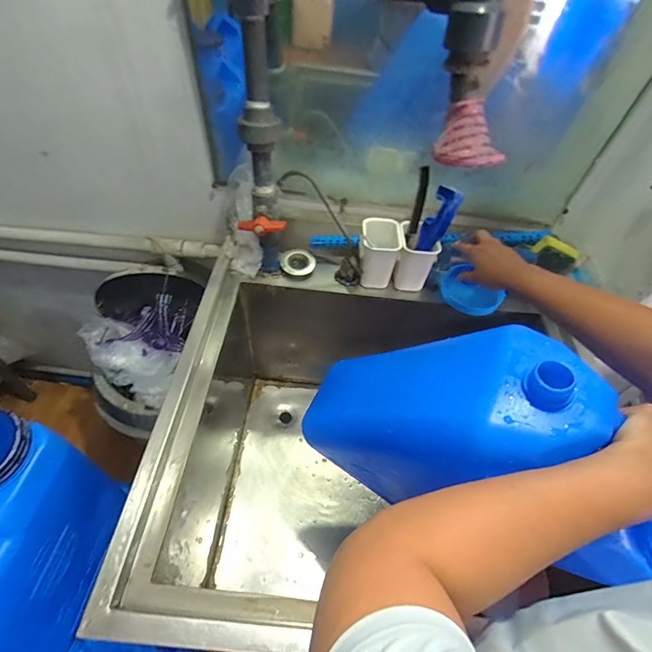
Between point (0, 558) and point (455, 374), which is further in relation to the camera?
point (0, 558)

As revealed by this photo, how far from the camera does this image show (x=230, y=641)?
418 mm

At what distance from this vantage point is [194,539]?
880 mm

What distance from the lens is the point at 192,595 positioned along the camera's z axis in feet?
1.513

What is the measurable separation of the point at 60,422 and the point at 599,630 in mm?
1884

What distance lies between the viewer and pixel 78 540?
0.726m

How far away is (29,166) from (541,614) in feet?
3.767

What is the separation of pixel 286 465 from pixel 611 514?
2.584ft

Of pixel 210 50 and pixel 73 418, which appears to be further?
pixel 73 418

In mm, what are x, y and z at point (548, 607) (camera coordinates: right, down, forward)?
(168, 213, 295)

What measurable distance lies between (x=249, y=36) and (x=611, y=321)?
0.604 m

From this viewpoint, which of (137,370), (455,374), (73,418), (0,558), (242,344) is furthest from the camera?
(73,418)

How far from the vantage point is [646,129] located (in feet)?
2.143

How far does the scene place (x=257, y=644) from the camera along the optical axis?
0.418 meters

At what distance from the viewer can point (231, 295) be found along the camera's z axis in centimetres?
77.7

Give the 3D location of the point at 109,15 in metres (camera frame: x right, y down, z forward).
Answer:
(-0.345, -0.496, 0.621)

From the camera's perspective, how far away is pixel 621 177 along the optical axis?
28.71 inches

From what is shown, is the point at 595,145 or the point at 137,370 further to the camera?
the point at 137,370

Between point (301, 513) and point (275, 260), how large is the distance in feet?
1.910

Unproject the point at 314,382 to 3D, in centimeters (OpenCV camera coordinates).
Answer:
(-3.2, 16.3, 112.0)

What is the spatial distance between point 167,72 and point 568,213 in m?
0.834

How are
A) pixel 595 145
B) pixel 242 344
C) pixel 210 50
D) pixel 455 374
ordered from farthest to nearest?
pixel 210 50
pixel 242 344
pixel 595 145
pixel 455 374

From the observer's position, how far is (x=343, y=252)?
2.715 ft
